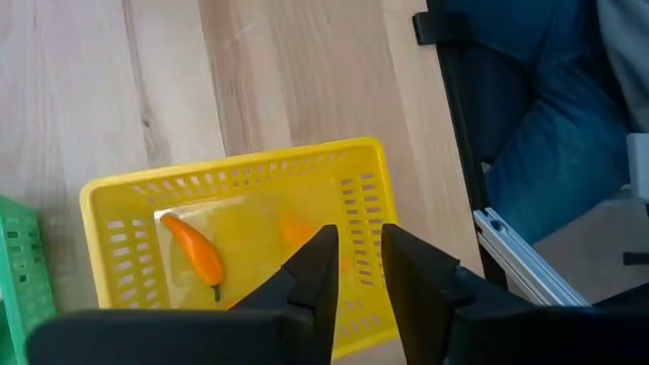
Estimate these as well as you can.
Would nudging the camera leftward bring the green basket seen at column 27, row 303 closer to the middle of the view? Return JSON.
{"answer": "yes"}

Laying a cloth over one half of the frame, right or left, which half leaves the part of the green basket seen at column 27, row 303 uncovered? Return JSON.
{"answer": "right"}

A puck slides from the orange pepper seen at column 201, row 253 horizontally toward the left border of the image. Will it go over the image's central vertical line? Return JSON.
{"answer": "no"}

